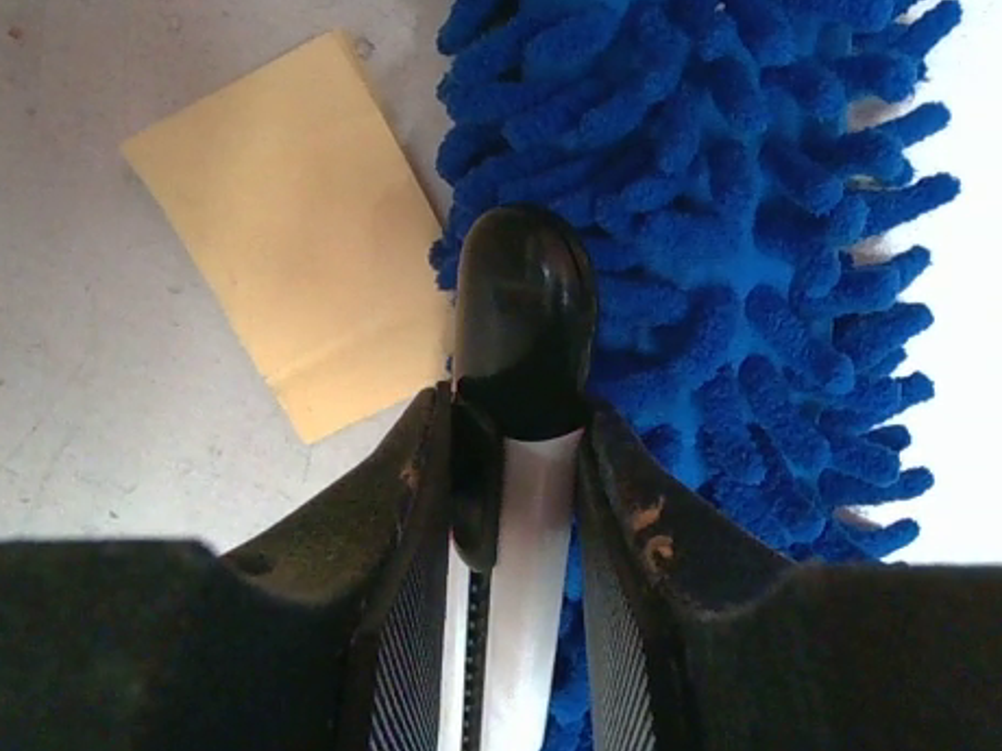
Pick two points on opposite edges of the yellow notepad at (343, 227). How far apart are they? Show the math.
True size ≈ 5.0 cm
Edges: (217, 295), (419, 187)
Apparent size = sqrt((419 - 217)^2 + (295 - 187)^2) = 229 px
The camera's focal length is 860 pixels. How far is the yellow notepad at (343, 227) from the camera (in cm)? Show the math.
Distance from the camera = focal length * true size / apparent size = 860 * 5.0 / 229 = 18.8 cm
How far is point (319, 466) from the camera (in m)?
0.198
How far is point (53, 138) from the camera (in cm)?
19.0
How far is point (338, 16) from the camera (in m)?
0.178
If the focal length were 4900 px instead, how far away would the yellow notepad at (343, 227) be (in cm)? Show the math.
Distance from the camera = focal length * true size / apparent size = 4900 * 5.0 / 229 = 107.0 cm
